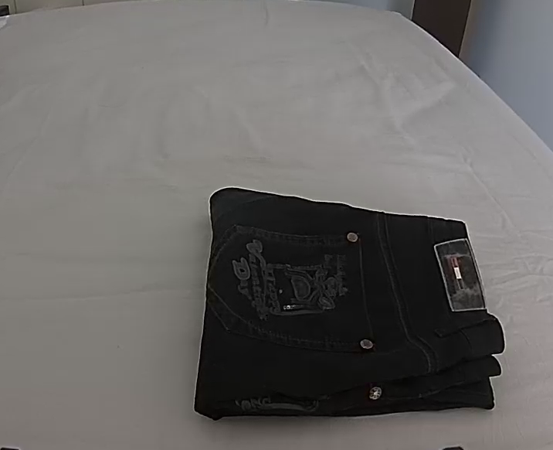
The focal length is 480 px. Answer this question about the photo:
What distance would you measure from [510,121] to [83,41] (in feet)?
3.32

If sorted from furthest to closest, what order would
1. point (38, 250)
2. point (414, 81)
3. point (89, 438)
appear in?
point (414, 81), point (38, 250), point (89, 438)

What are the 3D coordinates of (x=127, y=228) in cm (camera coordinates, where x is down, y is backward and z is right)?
(0.1, -50.3, -16.3)

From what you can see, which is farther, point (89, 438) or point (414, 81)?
point (414, 81)

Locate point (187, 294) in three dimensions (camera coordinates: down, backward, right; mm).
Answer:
(65, -437, -84)

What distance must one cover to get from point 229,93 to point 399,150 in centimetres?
30.8

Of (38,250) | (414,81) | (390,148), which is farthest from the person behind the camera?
(414,81)

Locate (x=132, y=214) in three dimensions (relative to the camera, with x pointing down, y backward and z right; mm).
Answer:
(-14, -522, -163)

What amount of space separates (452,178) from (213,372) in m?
0.48

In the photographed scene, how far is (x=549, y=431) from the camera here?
0.36 meters

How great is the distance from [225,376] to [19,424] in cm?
17.2

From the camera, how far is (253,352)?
38.2 cm

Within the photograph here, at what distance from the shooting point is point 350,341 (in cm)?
41.4

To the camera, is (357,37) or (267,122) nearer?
(267,122)

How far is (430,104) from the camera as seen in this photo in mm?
889

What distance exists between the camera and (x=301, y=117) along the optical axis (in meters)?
0.76

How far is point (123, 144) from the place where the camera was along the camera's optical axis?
0.65 m

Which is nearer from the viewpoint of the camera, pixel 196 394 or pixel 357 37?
pixel 196 394

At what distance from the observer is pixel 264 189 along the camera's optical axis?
575mm

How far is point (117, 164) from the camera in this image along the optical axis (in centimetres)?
60.1

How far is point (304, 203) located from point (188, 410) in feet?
0.93

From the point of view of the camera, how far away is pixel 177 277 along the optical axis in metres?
0.45

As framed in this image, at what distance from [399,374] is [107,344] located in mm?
255
